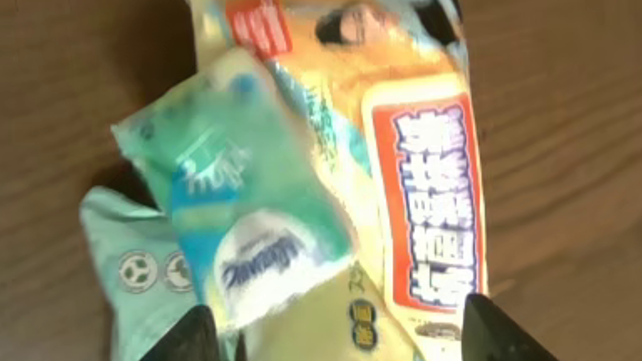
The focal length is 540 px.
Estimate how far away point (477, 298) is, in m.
0.09
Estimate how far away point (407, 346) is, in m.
0.21
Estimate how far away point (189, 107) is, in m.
0.16
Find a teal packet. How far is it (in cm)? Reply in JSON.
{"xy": [211, 142], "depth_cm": 15.5}
